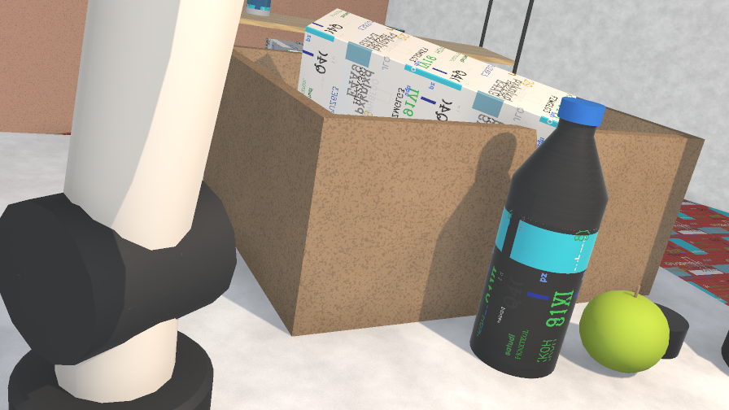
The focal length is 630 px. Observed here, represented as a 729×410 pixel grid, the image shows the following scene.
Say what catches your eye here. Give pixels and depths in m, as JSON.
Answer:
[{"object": "bottle", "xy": [543, 247], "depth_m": 0.443}]

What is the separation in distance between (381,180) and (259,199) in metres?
0.13

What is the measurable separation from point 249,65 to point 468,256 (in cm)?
25.7

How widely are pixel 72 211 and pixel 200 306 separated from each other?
0.10 meters

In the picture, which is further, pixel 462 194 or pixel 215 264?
pixel 462 194

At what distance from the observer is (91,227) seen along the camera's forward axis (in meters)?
0.28

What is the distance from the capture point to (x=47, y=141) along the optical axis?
80.4 centimetres

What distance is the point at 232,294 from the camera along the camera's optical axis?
0.52m

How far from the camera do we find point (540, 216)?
0.44 meters

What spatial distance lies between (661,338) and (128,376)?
381mm

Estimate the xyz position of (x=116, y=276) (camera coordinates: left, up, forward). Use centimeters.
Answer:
(11.2, -3.2, 28.5)

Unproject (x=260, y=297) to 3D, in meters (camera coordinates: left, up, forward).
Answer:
(0.086, -0.077, 0.525)

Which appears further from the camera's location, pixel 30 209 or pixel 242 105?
pixel 242 105

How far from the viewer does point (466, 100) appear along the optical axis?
52.1 cm

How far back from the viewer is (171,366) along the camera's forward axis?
351 mm

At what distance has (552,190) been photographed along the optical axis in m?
0.43

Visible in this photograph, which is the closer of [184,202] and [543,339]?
[184,202]

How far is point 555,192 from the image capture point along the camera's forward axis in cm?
43.1
